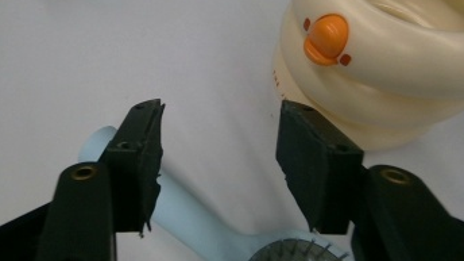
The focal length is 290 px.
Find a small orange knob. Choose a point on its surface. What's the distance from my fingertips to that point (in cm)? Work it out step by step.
Where the fingertips would meet: pixel (214, 117), depth ≈ 11.2 cm
Small orange knob: pixel (327, 37), depth ≈ 11.6 cm
Forward = object depth - fingertip depth = 11.6 - 11.2 = 0.4 cm
Right of the fingertips ≈ 4.5 cm
Down from the fingertips ≈ -3.1 cm
Total distance = sqrt(forward^2 + right^2 + down^2) = sqrt(0.4^2 + 4.5^2 + (-3.1)^2) = 5.5 cm
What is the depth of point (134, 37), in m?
0.24
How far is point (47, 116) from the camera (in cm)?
21.5
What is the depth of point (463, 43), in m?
0.10
